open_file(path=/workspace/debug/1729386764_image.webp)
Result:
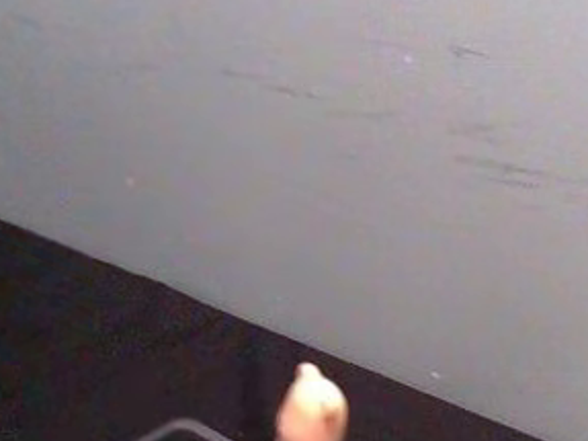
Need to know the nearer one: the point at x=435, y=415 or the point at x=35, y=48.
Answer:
The point at x=435, y=415 is nearer the lens.
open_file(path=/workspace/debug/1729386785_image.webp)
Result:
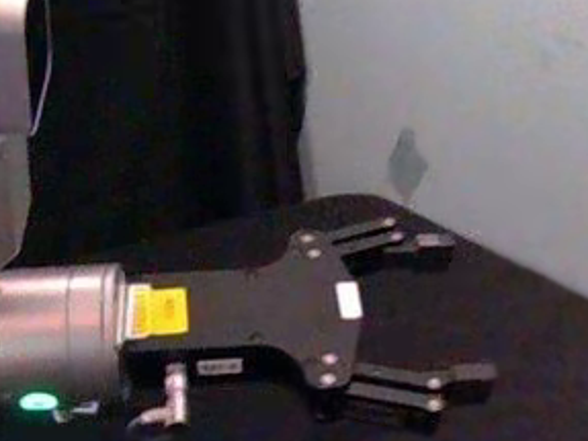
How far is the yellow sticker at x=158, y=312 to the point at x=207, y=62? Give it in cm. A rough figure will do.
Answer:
I get 67 centimeters.
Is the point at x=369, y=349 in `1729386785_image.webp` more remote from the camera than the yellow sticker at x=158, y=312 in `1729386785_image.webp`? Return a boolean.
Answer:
True
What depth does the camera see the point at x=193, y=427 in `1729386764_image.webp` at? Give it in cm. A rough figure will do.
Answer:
26 centimeters or so.
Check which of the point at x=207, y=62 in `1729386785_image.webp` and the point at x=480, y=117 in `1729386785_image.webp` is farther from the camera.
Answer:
The more distant is the point at x=207, y=62 in `1729386785_image.webp`.
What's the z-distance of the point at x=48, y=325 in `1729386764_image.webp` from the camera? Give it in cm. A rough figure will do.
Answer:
Its depth is about 58 centimeters.
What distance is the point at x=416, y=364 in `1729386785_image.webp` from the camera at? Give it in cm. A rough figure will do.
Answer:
Depth: 54 centimeters.
